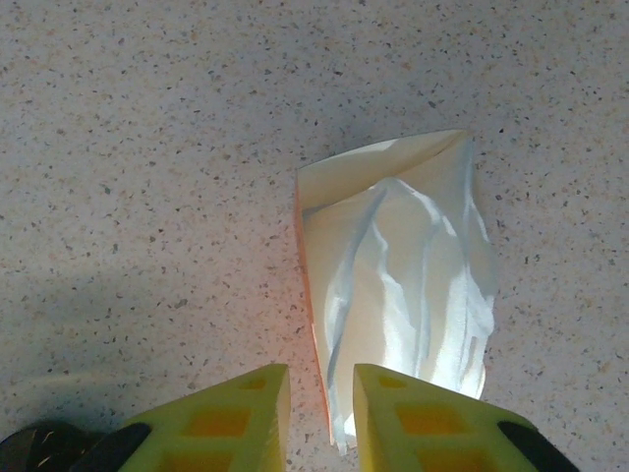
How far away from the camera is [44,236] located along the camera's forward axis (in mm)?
206

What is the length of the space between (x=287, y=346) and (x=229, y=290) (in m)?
0.044

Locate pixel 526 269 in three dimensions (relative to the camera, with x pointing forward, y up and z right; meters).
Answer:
(0.221, -0.017, 0.121)

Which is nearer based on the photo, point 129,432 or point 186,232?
point 129,432

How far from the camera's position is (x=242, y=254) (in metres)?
0.212

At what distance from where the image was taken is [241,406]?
7.0 centimetres

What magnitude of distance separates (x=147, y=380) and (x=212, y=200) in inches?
4.03

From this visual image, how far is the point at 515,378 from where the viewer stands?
0.216 m

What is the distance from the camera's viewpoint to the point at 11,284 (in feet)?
0.666

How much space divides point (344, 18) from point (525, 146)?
131 millimetres

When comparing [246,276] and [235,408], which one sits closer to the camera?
[235,408]

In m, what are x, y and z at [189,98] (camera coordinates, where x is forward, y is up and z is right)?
(0.216, 0.080, -0.072)

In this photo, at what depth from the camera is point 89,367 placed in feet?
0.664

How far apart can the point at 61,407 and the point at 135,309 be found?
6.3 cm

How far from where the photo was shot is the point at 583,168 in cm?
22.8

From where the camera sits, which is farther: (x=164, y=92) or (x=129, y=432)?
(x=164, y=92)

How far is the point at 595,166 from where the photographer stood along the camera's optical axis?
0.748 ft
